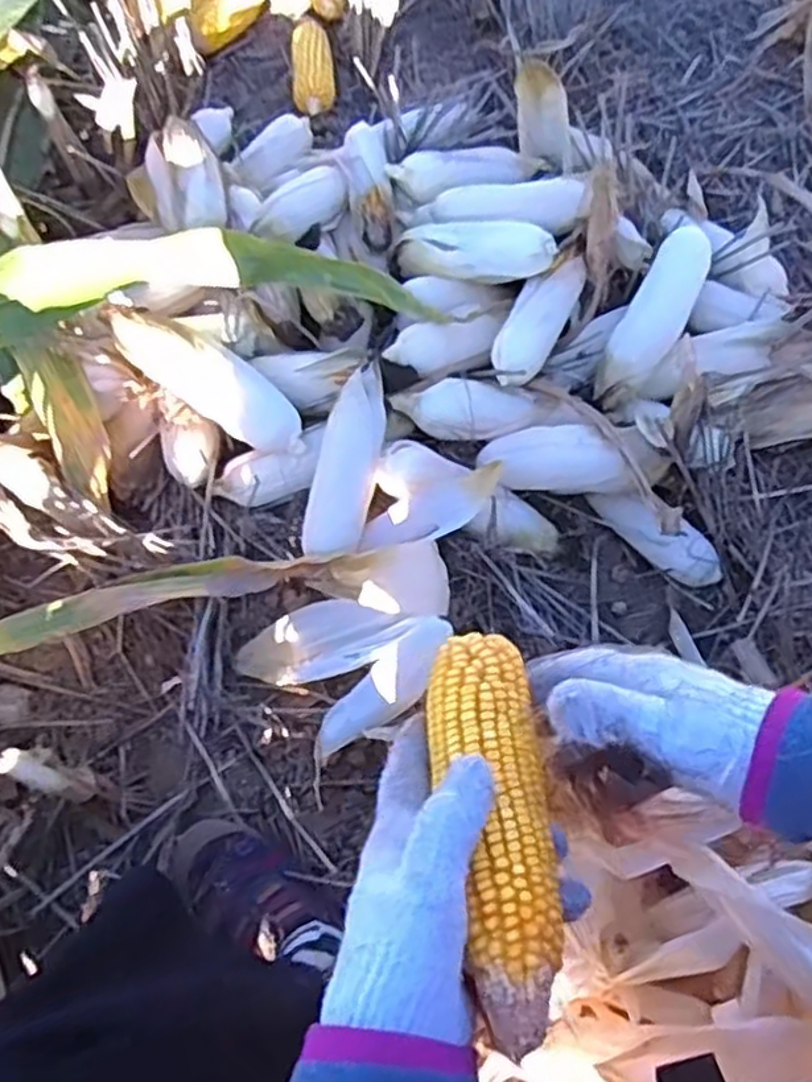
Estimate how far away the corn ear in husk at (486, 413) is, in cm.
88.8
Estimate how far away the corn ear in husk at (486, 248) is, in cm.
94.0
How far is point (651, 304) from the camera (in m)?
0.926
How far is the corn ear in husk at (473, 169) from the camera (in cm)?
103.4
